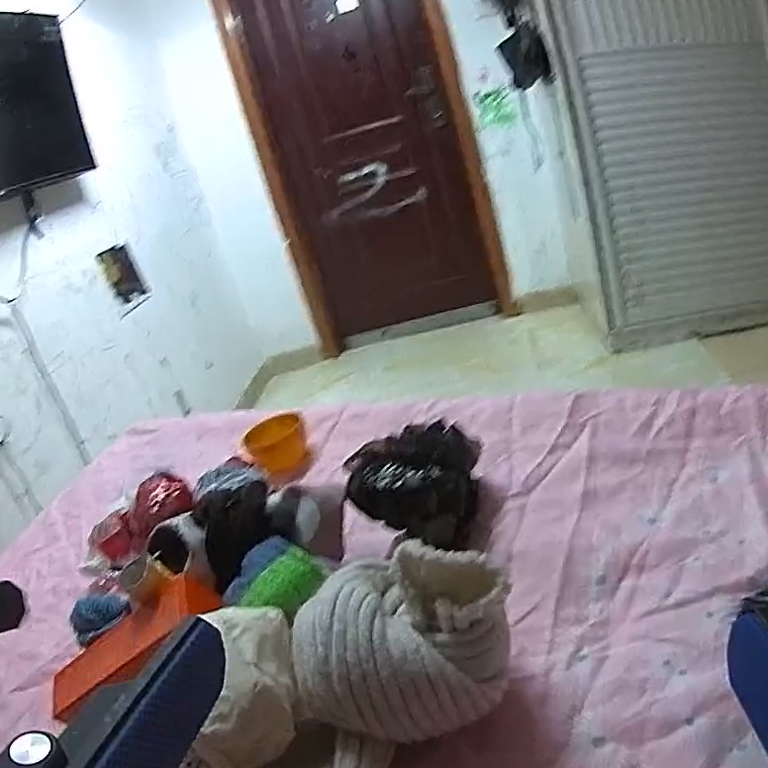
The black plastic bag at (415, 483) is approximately 6 cm in width.
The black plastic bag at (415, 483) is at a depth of 26 cm.
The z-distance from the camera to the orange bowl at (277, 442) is 35 cm.
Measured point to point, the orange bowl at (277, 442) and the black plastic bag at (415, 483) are 13 cm apart.
